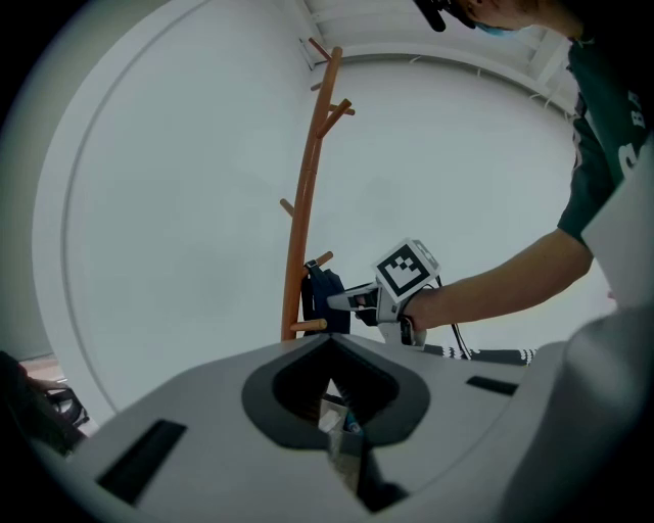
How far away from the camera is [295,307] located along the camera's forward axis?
28.3 cm

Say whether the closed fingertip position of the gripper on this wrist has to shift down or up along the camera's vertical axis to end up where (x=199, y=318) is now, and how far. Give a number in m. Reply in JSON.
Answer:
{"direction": "down", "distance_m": 0.171}

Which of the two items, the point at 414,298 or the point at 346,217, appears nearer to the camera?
the point at 414,298

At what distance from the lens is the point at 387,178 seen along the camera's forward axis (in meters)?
0.71

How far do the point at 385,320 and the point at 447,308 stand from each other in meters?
0.09

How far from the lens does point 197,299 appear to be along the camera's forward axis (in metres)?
0.47

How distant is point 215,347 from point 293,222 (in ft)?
2.33

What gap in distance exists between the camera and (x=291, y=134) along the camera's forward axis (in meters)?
0.77

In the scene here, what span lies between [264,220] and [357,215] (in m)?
0.48

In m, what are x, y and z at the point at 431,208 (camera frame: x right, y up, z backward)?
(0.516, 0.262, -0.657)

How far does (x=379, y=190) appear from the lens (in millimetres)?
729

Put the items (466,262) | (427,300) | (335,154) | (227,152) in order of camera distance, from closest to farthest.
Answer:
1. (427,300)
2. (227,152)
3. (466,262)
4. (335,154)

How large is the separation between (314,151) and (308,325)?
315mm

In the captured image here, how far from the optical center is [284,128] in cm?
70.7

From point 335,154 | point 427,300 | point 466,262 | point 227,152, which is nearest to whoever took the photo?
point 427,300

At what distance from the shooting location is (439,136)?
598mm

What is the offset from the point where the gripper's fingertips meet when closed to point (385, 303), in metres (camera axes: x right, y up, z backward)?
(0.078, -0.009, -0.105)

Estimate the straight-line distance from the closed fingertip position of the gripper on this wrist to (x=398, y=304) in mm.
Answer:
132

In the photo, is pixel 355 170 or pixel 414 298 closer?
pixel 414 298

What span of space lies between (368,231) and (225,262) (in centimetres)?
68.0

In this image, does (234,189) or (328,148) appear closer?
(234,189)

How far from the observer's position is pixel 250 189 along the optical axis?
627 millimetres

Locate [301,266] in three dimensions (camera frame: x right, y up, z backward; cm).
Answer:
(-4.7, -0.8, -28.1)

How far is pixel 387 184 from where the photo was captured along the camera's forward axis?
714 millimetres

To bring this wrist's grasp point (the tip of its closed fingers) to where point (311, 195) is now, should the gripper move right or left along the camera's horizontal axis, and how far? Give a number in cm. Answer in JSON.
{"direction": "left", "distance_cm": 3.8}

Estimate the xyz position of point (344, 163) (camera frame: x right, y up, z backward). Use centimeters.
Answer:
(9.6, 54.5, -76.9)

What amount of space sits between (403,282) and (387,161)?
785 millimetres
